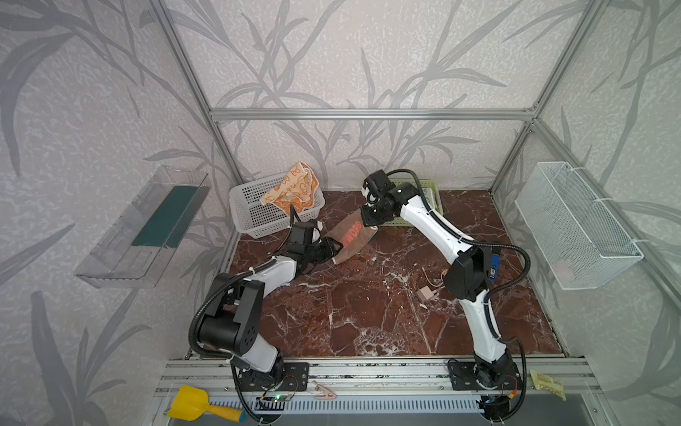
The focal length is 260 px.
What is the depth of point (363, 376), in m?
0.772
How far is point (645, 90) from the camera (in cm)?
62.5
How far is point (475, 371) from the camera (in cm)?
75.7
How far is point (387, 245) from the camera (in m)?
1.063
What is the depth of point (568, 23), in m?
0.773
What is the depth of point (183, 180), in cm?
89.2
